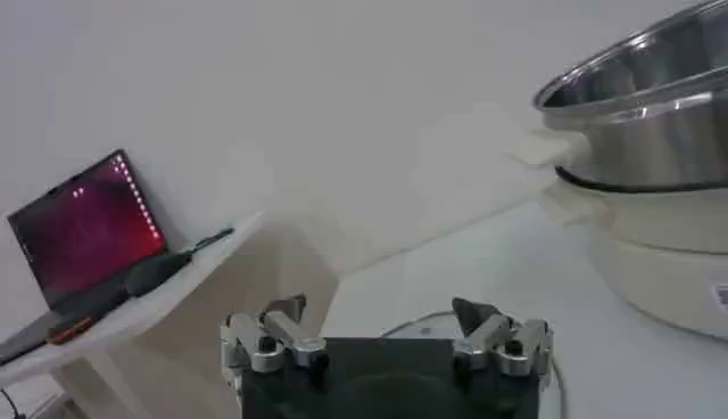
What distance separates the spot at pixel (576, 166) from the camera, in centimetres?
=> approx. 34.1 cm
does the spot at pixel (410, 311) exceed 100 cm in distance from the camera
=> no
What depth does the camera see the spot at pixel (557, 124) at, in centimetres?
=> approx. 32.5 cm
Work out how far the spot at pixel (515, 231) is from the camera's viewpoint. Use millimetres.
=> approx. 623 mm
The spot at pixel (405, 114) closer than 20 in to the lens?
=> no
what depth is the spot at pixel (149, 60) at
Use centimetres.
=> approx. 75.9 cm
